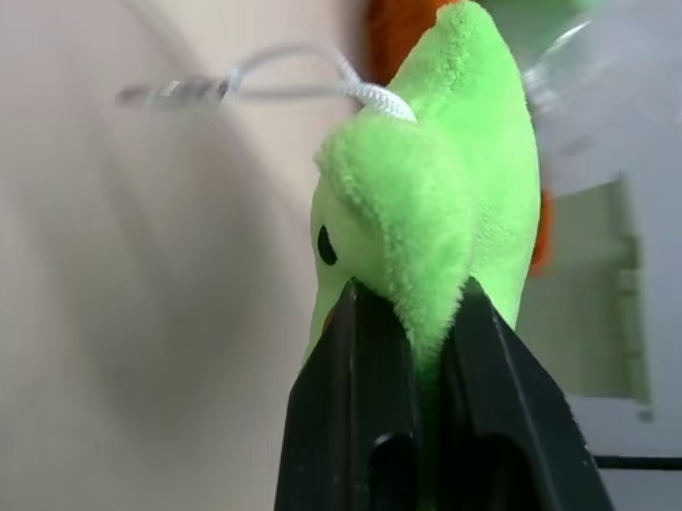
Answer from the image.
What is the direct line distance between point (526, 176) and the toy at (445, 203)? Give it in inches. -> 2.0 inches
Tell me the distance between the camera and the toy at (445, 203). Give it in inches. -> 2.7 inches
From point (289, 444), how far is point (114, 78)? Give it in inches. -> 5.2 inches
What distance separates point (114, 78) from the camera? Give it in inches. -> 6.1 inches
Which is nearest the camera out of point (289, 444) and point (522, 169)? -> Point (289, 444)
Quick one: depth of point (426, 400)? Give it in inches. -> 2.7 inches
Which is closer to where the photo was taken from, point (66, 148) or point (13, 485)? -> Point (13, 485)
